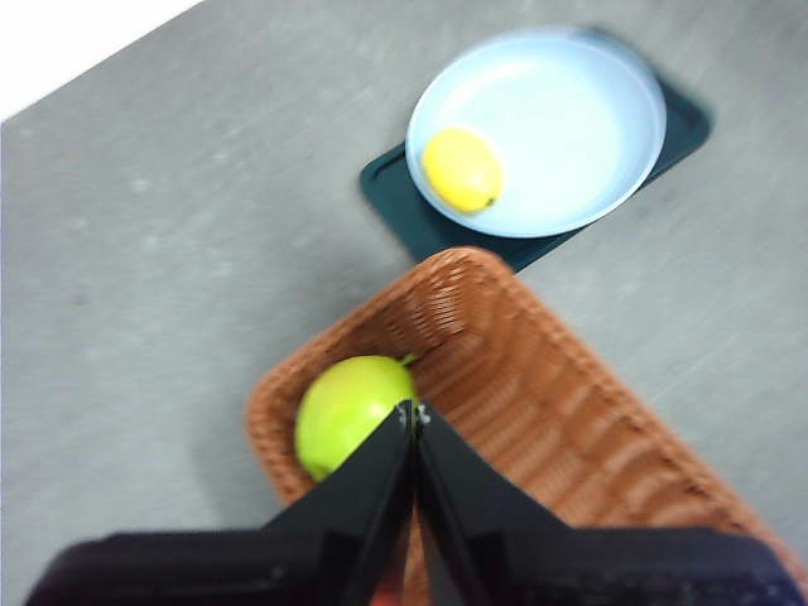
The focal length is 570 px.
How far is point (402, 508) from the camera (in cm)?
10.9
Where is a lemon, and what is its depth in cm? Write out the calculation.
Pixel: (461, 171)
Edges: (433, 136), (491, 203)
Span in pixels = √((491 - 433)² + (203 - 136)²) = 89 px
Actual span ≈ 7.1 cm
Distance from the camera = focal length · actual span / span in pixels = 570 · 7.1 / 89 = 45.5 cm
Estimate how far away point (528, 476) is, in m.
0.38
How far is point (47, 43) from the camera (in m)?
0.60
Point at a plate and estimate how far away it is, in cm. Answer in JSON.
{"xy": [570, 125], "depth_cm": 50.9}
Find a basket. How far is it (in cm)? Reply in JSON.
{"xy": [530, 380], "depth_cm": 39.5}
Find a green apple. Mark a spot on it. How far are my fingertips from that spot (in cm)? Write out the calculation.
Where the fingertips would meet: pixel (413, 419), depth ≈ 13.3 cm
Green apple: pixel (344, 409), depth ≈ 33.3 cm
Ahead = object depth - fingertip depth = 33.3 - 13.3 = 20.0 cm
Right of the fingertips ≈ -4.0 cm
Down from the fingertips ≈ 3.4 cm
Distance = √(ahead² + right² + down²) = √(20.0² + (-4.0)² + 3.4²) = 20.7 cm
